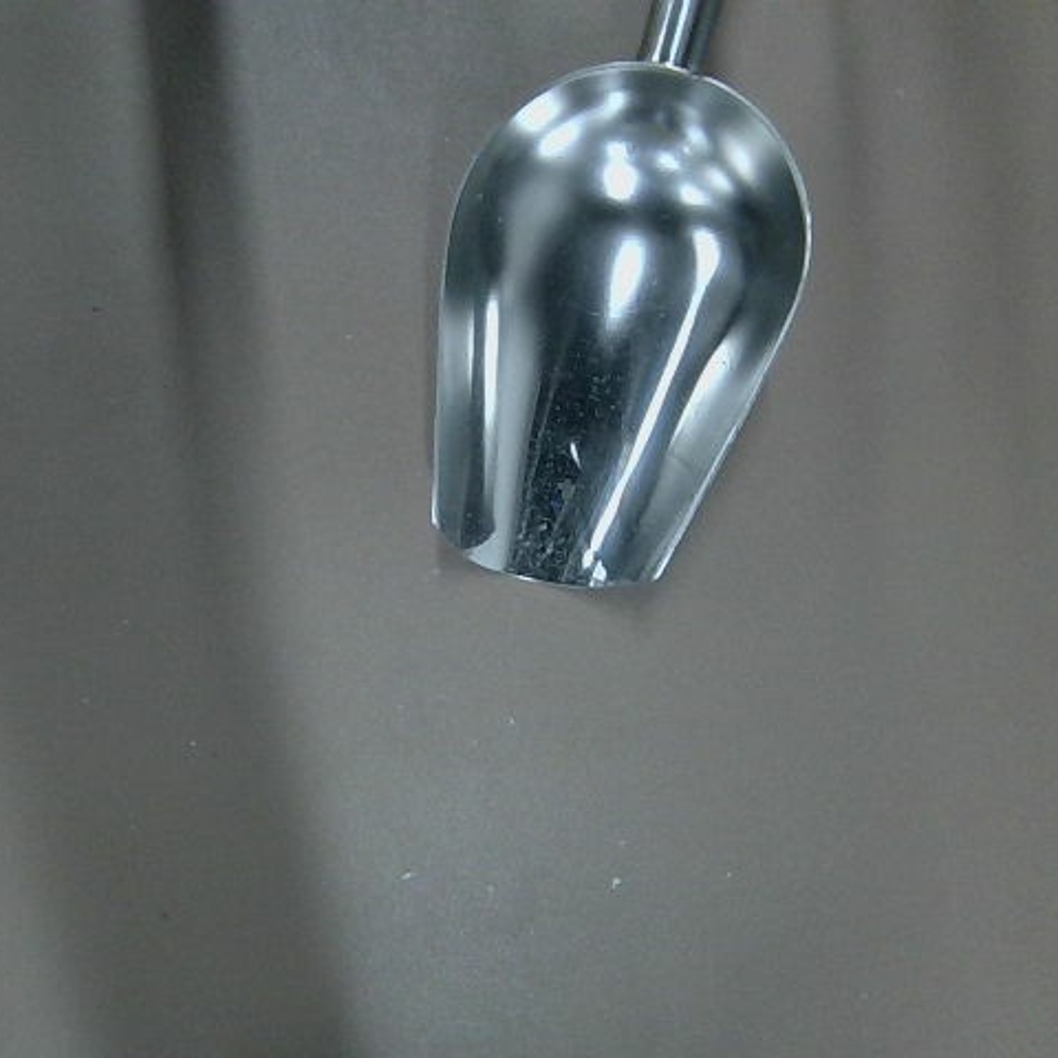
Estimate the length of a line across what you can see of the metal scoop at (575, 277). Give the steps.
Actual span ≈ 9.7 cm
Opposite edges: (449, 246), (782, 329)
Span in pixels = √((782 - 449)² + (329 - 246)²) = 343 px
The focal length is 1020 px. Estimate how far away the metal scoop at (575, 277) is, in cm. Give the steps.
Depth = focal length × actual span / span in pixels = 1020 × 9.7 / 343 = 28.8 cm
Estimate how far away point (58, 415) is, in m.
0.312
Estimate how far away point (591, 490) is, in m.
0.300
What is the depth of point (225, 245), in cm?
30.8
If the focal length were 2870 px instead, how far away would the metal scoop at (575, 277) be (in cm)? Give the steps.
Depth = focal length × actual span / span in pixels = 2870 × 9.7 / 343 = 81.2 cm
